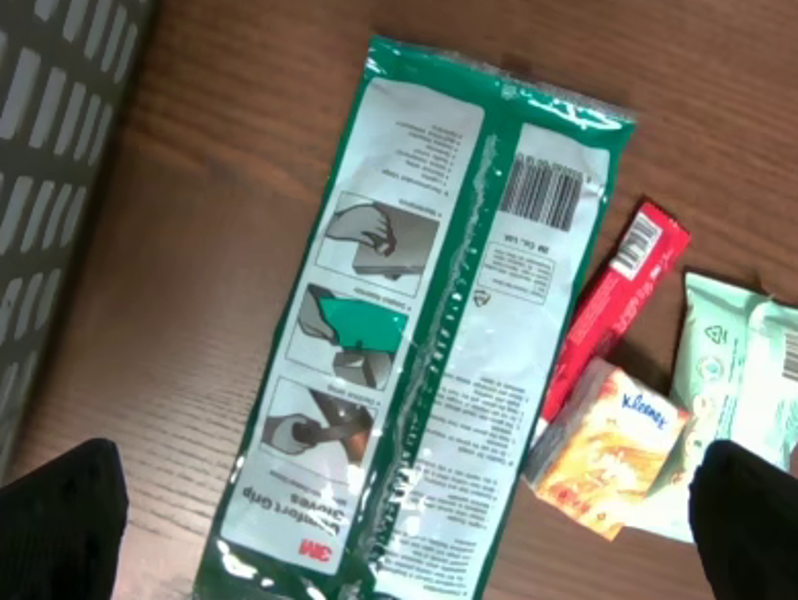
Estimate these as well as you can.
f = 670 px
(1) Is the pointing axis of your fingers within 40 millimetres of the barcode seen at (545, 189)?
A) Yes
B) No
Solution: B
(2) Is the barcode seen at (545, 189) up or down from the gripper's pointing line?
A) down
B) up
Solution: A
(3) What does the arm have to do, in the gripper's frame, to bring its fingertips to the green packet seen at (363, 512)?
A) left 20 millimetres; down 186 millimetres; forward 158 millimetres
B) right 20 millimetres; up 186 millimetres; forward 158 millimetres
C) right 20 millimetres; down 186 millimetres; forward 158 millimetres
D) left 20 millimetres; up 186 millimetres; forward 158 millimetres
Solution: A
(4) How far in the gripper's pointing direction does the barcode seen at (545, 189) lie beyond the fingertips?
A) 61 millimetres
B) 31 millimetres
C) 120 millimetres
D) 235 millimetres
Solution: D
